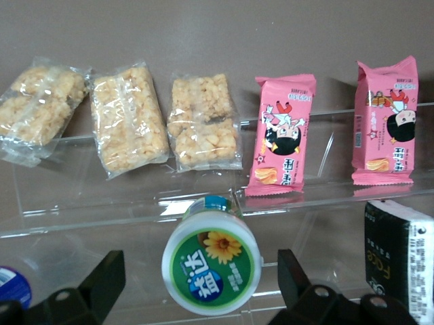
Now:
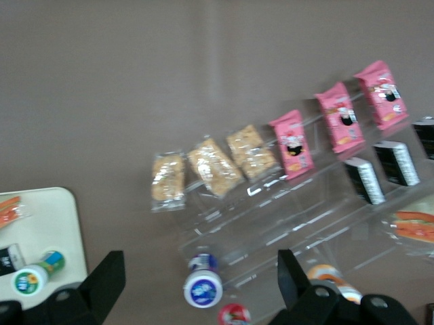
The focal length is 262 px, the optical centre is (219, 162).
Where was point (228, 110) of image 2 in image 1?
[199, 39]
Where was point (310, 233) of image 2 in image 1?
[250, 306]
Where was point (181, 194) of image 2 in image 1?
[40, 140]
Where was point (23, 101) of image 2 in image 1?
out of view
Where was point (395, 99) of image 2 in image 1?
out of view
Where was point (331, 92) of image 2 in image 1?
[390, 70]
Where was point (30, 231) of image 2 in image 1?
out of view
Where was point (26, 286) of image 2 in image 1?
out of view
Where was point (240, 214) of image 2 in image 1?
[145, 225]
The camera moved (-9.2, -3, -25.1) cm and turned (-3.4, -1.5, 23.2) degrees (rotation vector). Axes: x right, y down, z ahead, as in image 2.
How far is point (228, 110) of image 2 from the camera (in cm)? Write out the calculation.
In image 1: (199, 39)
Lens distortion: small
With the camera's turn undone = (199, 39) rotated by (3.4, 1.5, -23.2) degrees = (154, 38)
Parallax in x = 154 − 228 = -74 px
Pixels from centre = 154 − 219 = -65 px
Depth = (focal length × move right − pixels from centre × move ahead) ÷ parallax = (262 × (-9.2) − (-65) × (-25.1)) ÷ (-74) = (-2410.4 − 1631.5) ÷ (-74) = -4041.9 ÷ (-74) = 54.6 cm
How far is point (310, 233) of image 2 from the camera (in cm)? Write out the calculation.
In image 1: (250, 306)
Lens distortion: small
With the camera's turn undone = (250, 306) rotated by (3.4, 1.5, -23.2) degrees = (306, 263)
Parallax in y = 263 − 233 = 30 px
Pixels from centre = 263 − 162 = 101 px
Depth = (focal length × move down − pixels from centre × move ahead) ÷ parallax = (262 × (-3) − 101 × (-25.1)) ÷ 30 = (-786 − (-2535.1)) ÷ 30 = 1749.1 ÷ 30 = 58.3 cm
